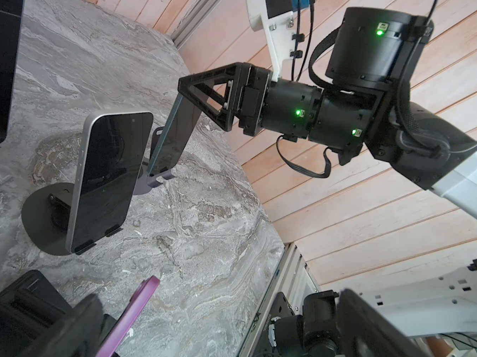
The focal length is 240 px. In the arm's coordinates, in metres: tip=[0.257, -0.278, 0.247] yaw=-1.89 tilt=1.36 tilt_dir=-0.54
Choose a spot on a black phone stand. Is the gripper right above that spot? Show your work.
Black phone stand: at (9, 323)
Spot straight below the gripper: (117, 339)
Error right in the picture ≈ -0.037 m
Error up in the picture ≈ 0.020 m
Picture right, in the arm's axes = (cos(yaw), sin(yaw)) = (cos(-1.89), sin(-1.89)) = (-0.314, -0.949)
Picture up, in the arm's axes = (-sin(yaw), cos(yaw)) = (0.949, -0.314)
Move = error right × picture right + error up × picture up = -0.037 × (-0.314, -0.949) + 0.020 × (0.949, -0.314) = (0.031, 0.029) m
Target = tip + move = (0.257, -0.278) + (0.031, 0.029) = (0.288, -0.249) m
Distance to move = √(0.031² + 0.029²) = 0.042 m
Lined up (within 0.02 m)? 0.042 ≥ 0.02, so no
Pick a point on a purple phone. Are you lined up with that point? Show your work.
Purple phone: at (144, 292)
Spot straight below the gripper: (117, 339)
Error right in the picture ≈ 0.011 m
Error up in the picture ≈ 0.026 m
Picture right, in the arm's axes = (cos(yaw), sin(yaw)) = (cos(-1.89), sin(-1.89)) = (-0.314, -0.949)
Picture up, in the arm's axes = (-sin(yaw), cos(yaw)) = (0.949, -0.314)
Move = error right × picture right + error up × picture up = 0.011 × (-0.314, -0.949) + 0.026 × (0.949, -0.314) = (0.021, -0.019) m
Target = tip + move = (0.257, -0.278) + (0.021, -0.019) = (0.278, -0.297) m
Distance to move = √(0.021² + (-0.019)²) = 0.028 m
Lined up (within 0.02 m)? 0.028 ≥ 0.02, so no
